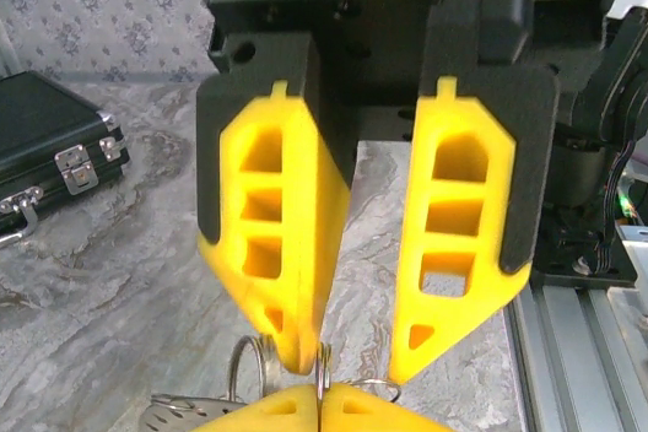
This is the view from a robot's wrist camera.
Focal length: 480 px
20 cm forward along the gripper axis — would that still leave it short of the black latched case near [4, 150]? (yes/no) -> yes
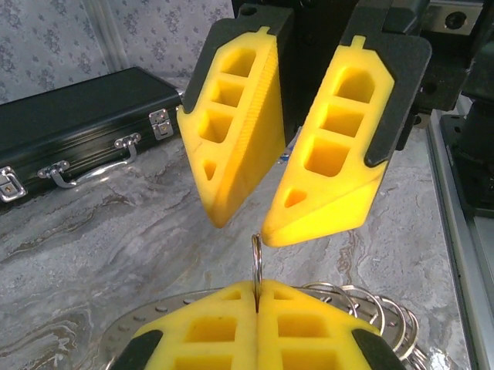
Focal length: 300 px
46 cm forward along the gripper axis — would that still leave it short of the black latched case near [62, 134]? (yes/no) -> no
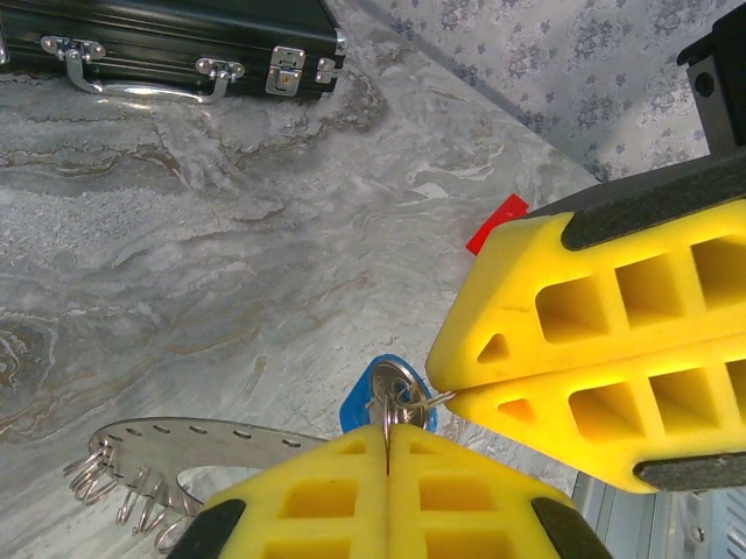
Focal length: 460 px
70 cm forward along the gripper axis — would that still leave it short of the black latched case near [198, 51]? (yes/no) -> no
